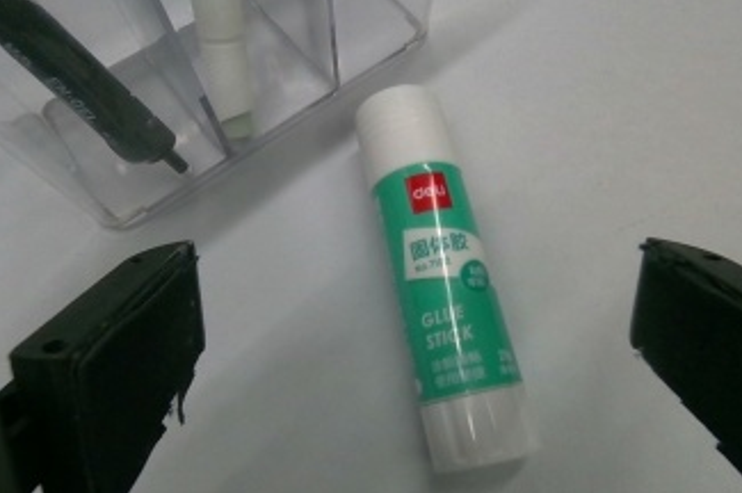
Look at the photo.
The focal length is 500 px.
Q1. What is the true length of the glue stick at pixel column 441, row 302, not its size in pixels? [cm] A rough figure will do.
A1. I'd guess 10 cm.

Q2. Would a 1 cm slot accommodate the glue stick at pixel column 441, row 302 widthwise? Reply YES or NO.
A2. NO

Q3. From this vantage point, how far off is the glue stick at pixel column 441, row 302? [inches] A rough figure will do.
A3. The camera is 4 in from the glue stick at pixel column 441, row 302.

